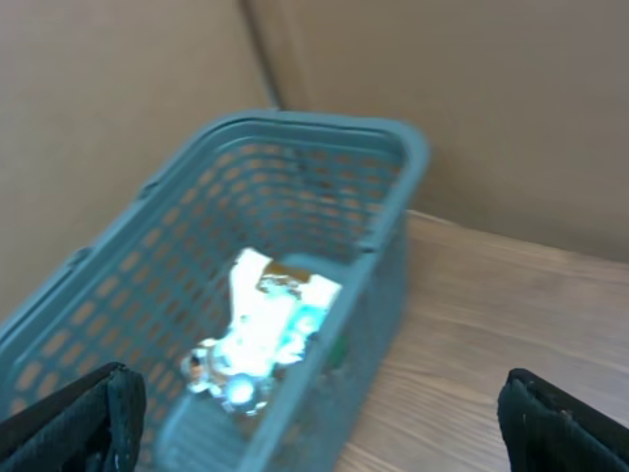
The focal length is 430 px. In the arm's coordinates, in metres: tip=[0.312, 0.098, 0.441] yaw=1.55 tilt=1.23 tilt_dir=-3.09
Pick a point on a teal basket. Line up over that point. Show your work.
Teal basket: at (388, 171)
Going straight down, the gripper lands: below the picture
Error right in the picture ≈ 0.035 m
Error up in the picture ≈ 0.338 m
Picture right, in the arm's axes = (cos(yaw), sin(yaw)) = (cos(1.55), sin(1.55)) = (0.021, 1.000)
Picture up, in the arm's axes = (-sin(yaw), cos(yaw)) = (-1.000, 0.021)
Move = error right × picture right + error up × picture up = 0.035 × (0.021, 1.000) + 0.338 × (-1.000, 0.021) = (-0.337, 0.042) m
New position = tip + move = (0.312, 0.098) + (-0.337, 0.042) = (-0.025, 0.140) m
Length of the move = √((-0.337)² + 0.042²) = 0.340 m
Lined up to begin with (within 0.02 m)? 0.340 ≥ 0.02, so no
